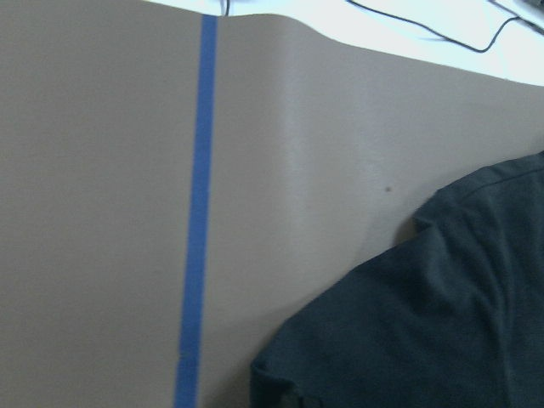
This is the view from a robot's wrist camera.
the surface at (498, 85) distance to camera = 33cm.
measured distance the surface at (108, 97) to the surface at (84, 220) = 7cm.
camera range to the surface at (127, 100) = 22cm.
lens-to-surface at (2, 351) distance = 16cm.
depth reading for the surface at (84, 220) = 19cm.
depth of the surface at (450, 222) = 25cm.
the surface at (450, 222) to the surface at (170, 273) straight line = 18cm.
